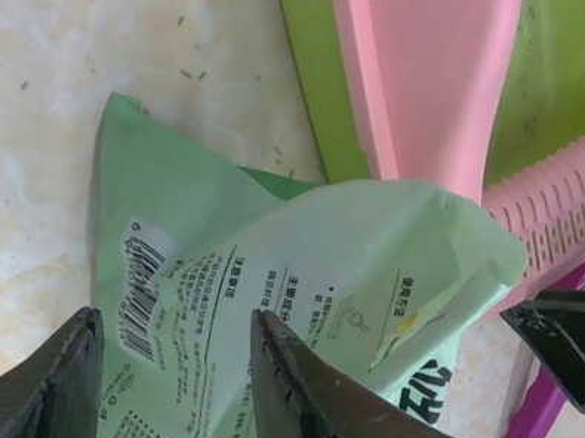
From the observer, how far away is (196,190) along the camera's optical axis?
0.298 meters

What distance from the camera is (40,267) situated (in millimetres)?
316

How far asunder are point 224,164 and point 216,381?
0.103 metres

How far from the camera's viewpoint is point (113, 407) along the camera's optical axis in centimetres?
30.6

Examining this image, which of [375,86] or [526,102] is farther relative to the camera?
[526,102]

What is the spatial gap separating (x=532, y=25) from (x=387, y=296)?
0.350 meters

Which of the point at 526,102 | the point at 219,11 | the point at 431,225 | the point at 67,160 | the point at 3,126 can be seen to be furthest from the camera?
the point at 526,102

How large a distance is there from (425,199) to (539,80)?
32.5cm

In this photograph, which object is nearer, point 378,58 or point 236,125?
point 378,58

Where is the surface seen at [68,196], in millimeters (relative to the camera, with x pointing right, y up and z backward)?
(-117, 12, -321)

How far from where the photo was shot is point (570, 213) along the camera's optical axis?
1.371ft

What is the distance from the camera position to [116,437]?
0.992 feet

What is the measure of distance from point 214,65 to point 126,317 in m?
0.154

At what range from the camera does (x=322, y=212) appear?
268 mm

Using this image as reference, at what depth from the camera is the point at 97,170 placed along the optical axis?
329 millimetres

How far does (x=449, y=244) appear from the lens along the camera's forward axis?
23.7cm

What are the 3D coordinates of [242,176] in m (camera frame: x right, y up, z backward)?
(-0.025, 0.020, -0.307)

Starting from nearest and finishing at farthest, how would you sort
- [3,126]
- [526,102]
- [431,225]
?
[431,225]
[3,126]
[526,102]

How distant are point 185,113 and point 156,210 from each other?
0.085 m

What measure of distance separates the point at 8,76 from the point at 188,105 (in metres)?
0.102

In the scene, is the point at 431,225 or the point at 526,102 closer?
the point at 431,225

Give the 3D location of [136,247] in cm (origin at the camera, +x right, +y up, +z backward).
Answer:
(-7.3, -1.3, -29.1)

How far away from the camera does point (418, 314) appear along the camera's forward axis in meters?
0.246
